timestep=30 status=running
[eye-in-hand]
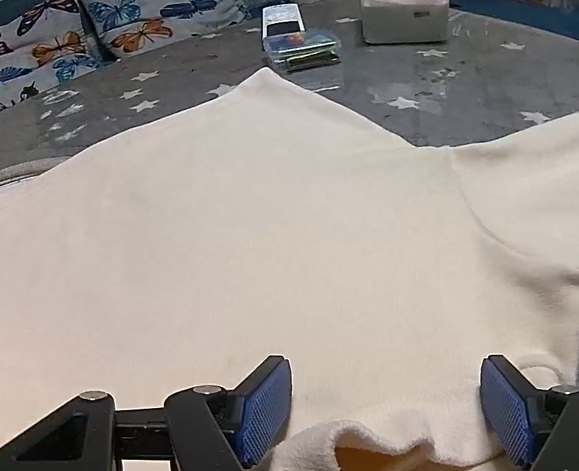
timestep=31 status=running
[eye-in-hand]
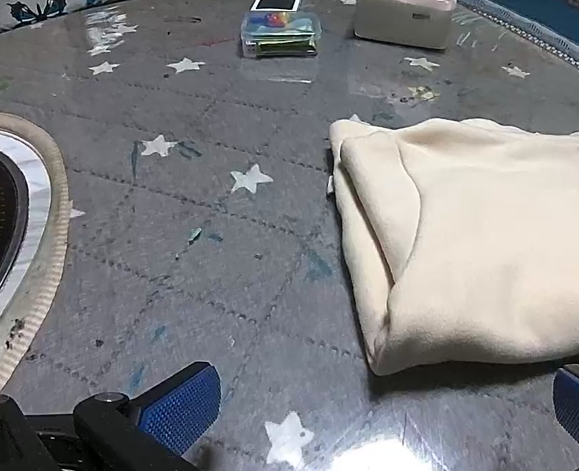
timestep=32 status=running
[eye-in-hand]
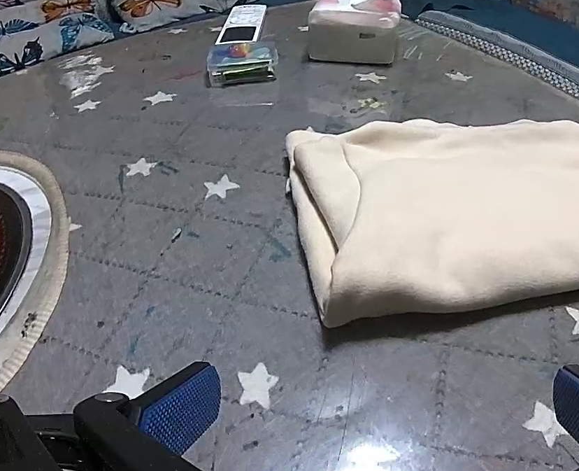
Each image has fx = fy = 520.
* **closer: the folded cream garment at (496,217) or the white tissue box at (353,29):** the folded cream garment
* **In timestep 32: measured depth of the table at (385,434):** 19.3 cm
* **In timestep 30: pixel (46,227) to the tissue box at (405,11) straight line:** 37.7 cm
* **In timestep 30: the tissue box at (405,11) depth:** 46.4 cm
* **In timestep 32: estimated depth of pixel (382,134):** 32.4 cm
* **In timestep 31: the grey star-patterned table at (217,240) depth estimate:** 24.8 cm
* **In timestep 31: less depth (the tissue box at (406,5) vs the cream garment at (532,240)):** the cream garment
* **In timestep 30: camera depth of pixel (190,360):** 19.2 cm
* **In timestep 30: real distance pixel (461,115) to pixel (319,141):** 10.6 cm
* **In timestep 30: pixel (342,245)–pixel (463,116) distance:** 16.7 cm
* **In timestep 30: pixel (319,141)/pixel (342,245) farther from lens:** pixel (319,141)
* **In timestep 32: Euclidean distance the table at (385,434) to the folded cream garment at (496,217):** 13.1 cm
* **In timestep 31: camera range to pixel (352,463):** 16.6 cm
